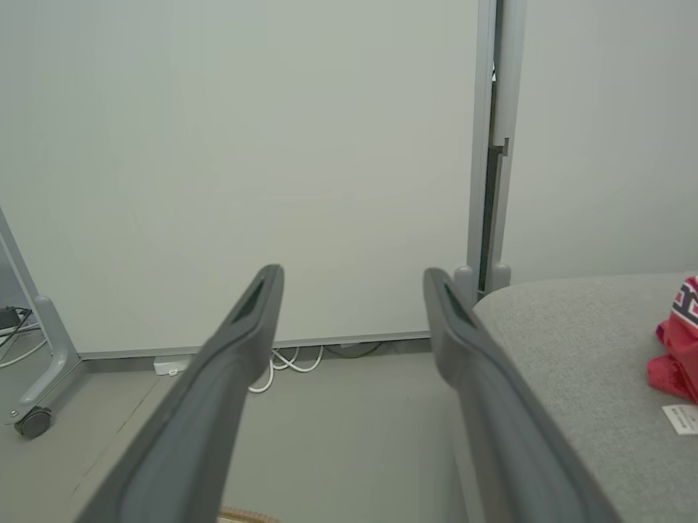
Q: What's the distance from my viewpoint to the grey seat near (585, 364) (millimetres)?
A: 312 millimetres
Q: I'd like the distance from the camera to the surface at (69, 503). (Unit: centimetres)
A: 59.9 centimetres
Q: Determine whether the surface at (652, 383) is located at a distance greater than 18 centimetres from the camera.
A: yes
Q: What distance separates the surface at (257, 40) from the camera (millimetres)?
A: 586 millimetres
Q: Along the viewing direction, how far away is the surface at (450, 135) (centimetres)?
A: 64.2 centimetres
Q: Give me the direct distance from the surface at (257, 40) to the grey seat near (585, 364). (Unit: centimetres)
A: 65.1 centimetres
